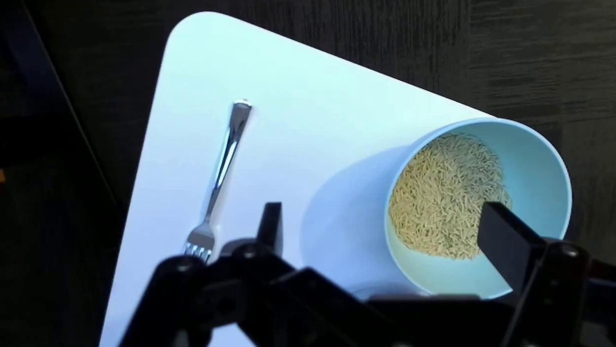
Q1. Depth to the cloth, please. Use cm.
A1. I'd need a view that shows the cloth, and this one doesn't.

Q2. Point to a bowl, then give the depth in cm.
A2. <534, 168>, 32.5 centimetres

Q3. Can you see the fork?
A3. yes

